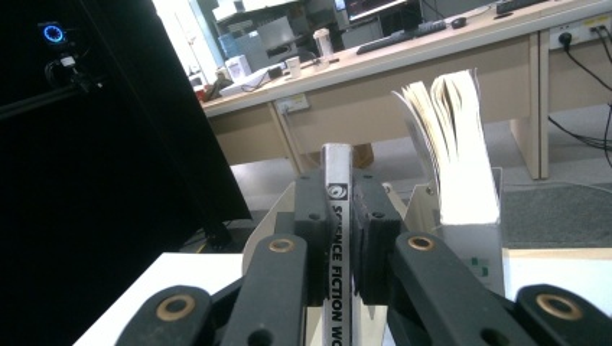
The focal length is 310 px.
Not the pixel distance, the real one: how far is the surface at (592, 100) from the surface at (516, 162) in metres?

0.47 m

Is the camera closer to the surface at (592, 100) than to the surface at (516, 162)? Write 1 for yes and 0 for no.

1

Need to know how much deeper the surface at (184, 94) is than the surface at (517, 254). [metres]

1.03 m

